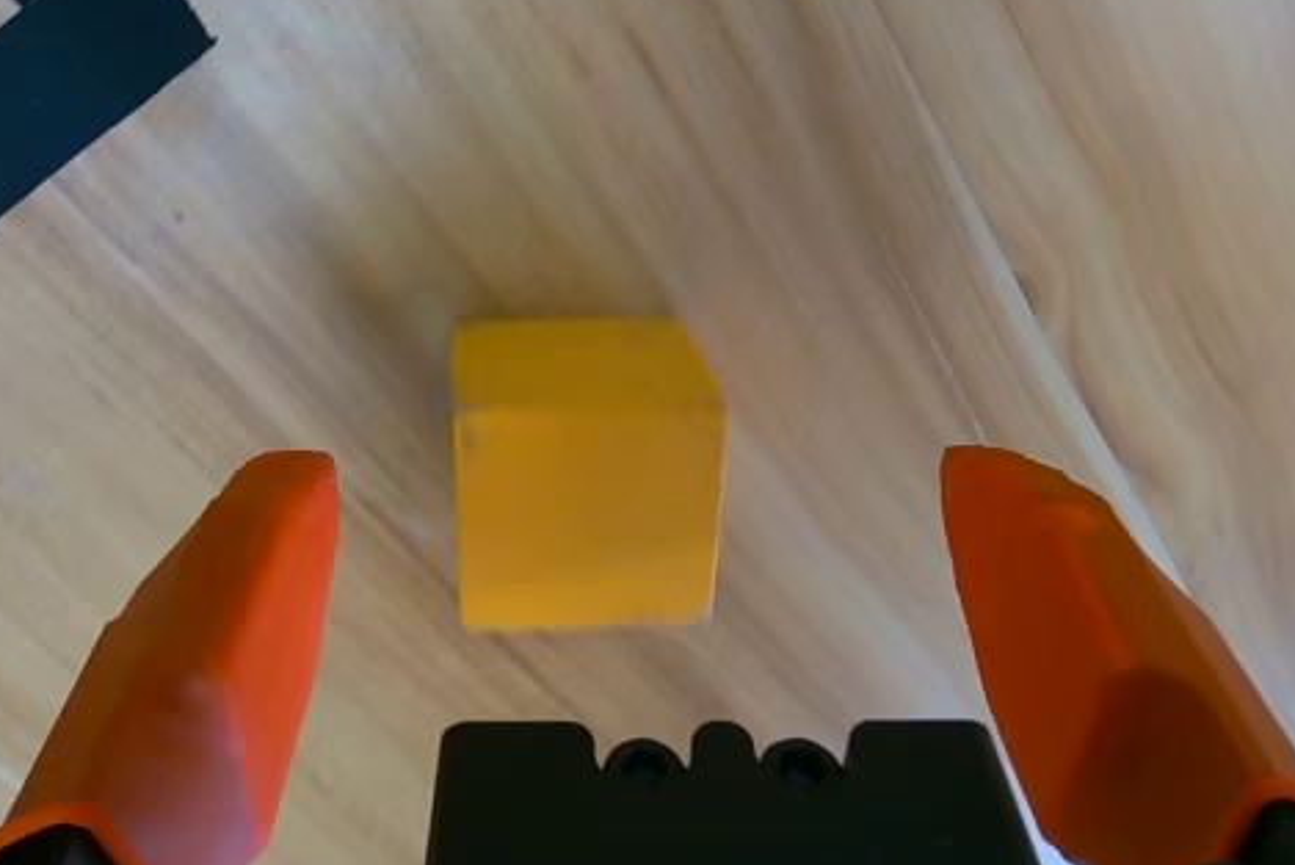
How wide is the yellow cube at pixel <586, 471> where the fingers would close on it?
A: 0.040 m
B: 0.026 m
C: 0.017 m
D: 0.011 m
A
